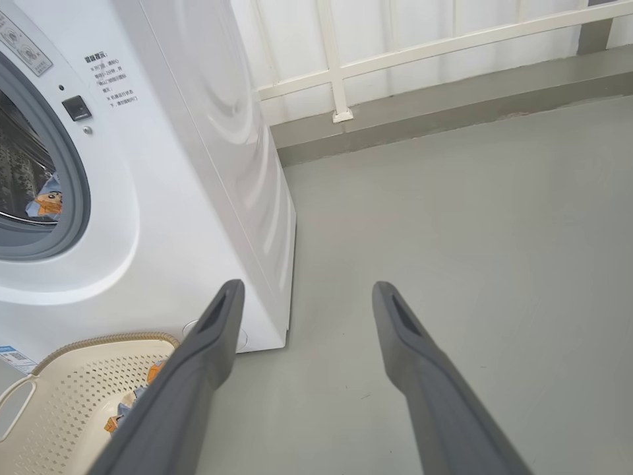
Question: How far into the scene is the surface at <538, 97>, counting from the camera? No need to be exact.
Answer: 0.95 m

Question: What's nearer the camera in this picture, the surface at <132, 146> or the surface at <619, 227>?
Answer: the surface at <132, 146>

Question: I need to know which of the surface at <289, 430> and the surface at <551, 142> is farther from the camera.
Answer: the surface at <551, 142>

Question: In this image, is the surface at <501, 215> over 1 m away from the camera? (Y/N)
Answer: N

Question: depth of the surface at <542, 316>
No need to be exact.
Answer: 0.50 m

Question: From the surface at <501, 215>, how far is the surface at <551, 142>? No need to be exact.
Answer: 0.34 m

